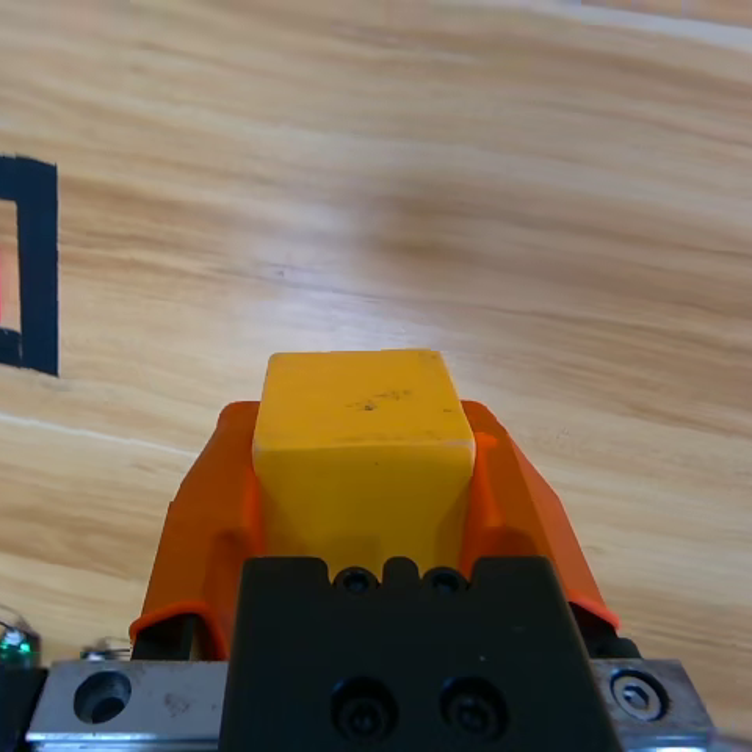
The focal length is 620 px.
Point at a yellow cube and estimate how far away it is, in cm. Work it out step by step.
Location: (364, 437)
Opposite edges: (254, 466), (473, 460)
Span in the image = sqrt((473 - 254)^2 + (466 - 460)^2) = 219 px
Physical span: about 4.1 cm
Distance = focal length * physical span / span in the image = 620 * 4.1 / 219 = 11.6 cm
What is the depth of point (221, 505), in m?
0.108
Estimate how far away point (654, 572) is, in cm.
30.9
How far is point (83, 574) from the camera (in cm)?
35.5
